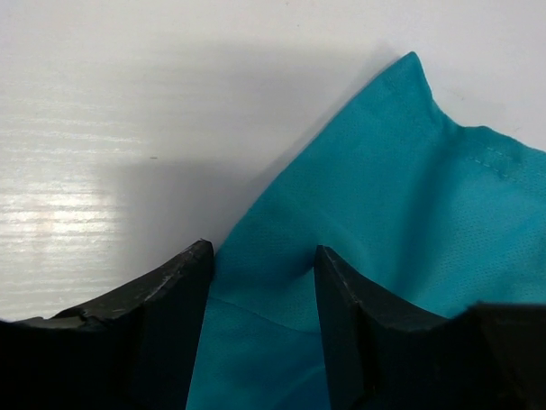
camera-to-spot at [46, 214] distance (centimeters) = 13.5
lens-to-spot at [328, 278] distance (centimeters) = 10.9
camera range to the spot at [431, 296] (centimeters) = 14.9
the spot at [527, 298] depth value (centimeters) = 15.6
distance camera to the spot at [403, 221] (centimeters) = 15.5
